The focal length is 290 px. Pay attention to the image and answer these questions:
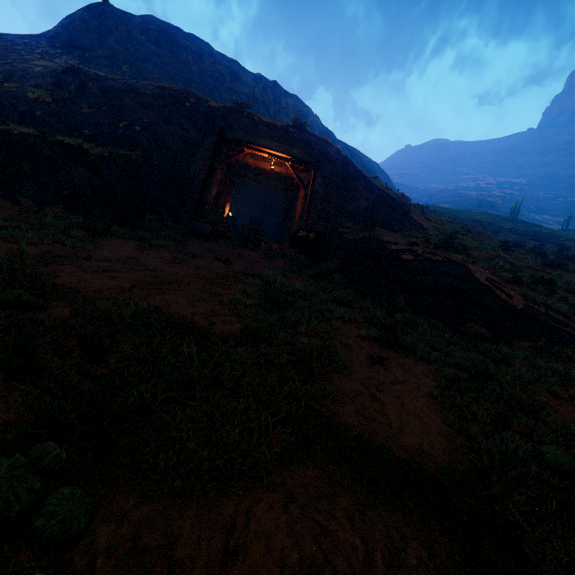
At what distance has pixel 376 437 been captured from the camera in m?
2.61

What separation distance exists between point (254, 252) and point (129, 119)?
446 inches

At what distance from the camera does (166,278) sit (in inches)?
239

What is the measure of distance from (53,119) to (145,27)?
1250 inches

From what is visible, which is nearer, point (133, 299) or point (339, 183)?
point (133, 299)

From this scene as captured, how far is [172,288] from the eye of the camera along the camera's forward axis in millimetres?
5582

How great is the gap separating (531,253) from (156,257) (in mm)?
23508

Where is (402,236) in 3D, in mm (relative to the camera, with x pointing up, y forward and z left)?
(2671, 15125, -6026)

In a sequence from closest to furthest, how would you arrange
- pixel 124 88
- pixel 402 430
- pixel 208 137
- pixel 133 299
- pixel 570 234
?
pixel 402 430 → pixel 133 299 → pixel 208 137 → pixel 124 88 → pixel 570 234

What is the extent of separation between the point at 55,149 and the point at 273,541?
552 inches

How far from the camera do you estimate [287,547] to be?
4.81 ft

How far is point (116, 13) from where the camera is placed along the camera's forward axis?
34156mm

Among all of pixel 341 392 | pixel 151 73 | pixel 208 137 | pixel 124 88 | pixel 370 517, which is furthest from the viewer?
pixel 151 73

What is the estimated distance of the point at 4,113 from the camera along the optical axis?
1334cm

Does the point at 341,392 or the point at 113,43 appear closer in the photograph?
the point at 341,392

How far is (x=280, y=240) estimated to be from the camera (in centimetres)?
1919

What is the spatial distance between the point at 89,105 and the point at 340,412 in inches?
825

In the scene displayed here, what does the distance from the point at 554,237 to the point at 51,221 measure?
48.5 m

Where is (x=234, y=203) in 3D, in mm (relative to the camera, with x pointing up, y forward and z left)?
(8373, 28656, 5239)

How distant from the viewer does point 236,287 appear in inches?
272

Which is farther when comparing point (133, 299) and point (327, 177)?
point (327, 177)

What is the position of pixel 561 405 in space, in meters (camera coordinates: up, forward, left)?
(-1.78, 4.33, -4.13)

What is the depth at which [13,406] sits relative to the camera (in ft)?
6.63
